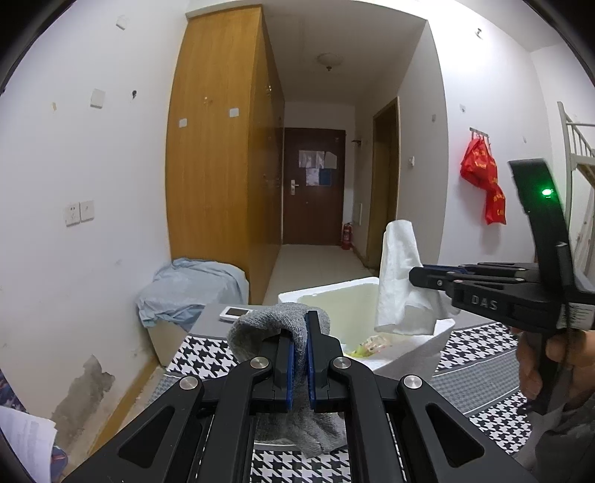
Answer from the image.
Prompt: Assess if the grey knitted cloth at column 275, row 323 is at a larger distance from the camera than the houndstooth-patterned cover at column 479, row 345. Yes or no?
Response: no

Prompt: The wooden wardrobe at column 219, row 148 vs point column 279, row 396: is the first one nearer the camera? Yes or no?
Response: no

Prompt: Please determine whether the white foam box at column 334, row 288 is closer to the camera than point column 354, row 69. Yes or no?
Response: yes

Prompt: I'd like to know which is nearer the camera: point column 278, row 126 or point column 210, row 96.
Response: I'd say point column 210, row 96.

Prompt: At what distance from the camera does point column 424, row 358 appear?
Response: About 21.6 cm.

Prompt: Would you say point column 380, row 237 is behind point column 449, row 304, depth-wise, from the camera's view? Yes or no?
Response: yes

